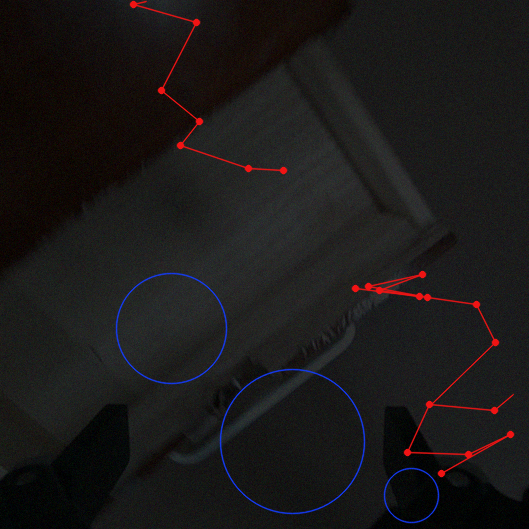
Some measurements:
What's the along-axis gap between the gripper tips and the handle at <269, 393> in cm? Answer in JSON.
{"estimate_cm": 11.3}
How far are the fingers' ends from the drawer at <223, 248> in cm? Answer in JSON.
{"estimate_cm": 17.1}
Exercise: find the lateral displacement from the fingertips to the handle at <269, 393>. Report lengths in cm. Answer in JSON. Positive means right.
{"right_cm": 0.1}
